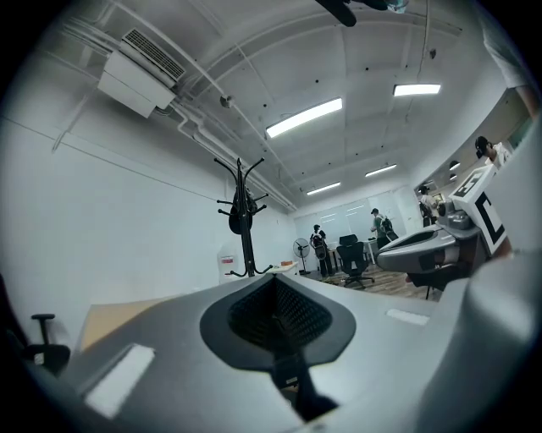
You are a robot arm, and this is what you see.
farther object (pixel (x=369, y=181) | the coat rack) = pixel (x=369, y=181)
